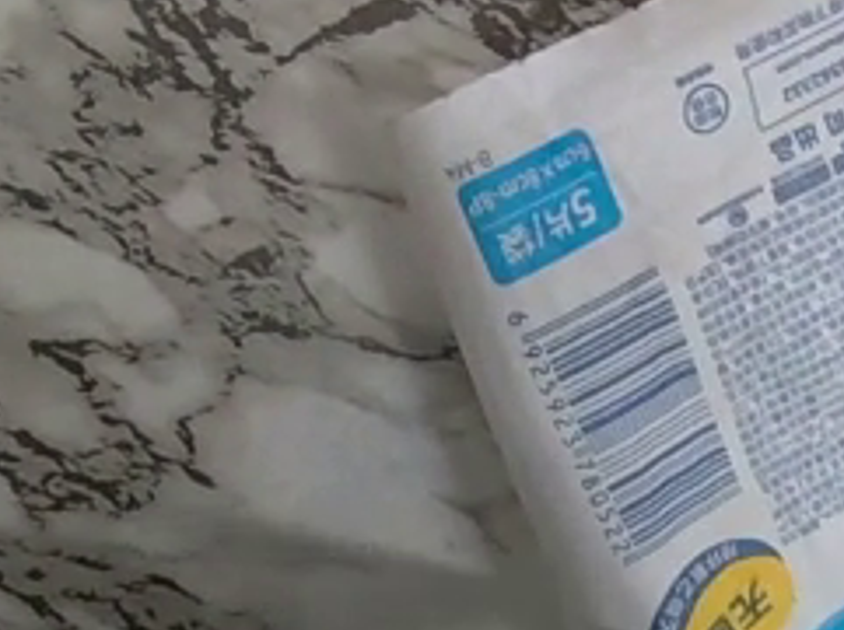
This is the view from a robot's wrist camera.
(1) which is smaller irl, the barcode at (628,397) or the white printed packet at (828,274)
Format: JSON
Solution: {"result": "barcode"}
(2) Which way, left or right, should the barcode be dragged across the image to reach the white printed packet? Format: JSON
Solution: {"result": "right"}
(3) Compared to the white printed packet, is the barcode down or up on screen? Format: JSON
Solution: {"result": "down"}
